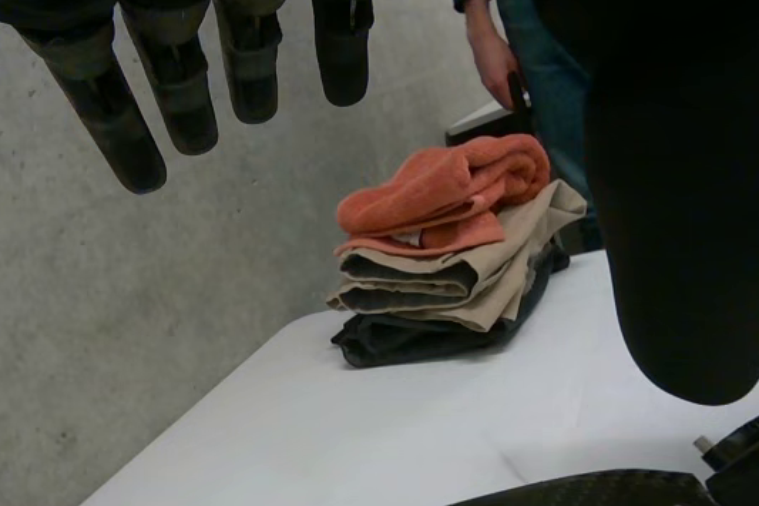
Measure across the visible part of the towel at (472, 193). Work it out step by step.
Real span ~ 23.7 cm
Endpoints: (340, 221), (549, 177)
Span in pixels = sqrt((549 - 340)**2 + (221 - 177)**2) = 214 px
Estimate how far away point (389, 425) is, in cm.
52.4
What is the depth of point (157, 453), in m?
0.689
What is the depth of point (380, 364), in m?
0.644
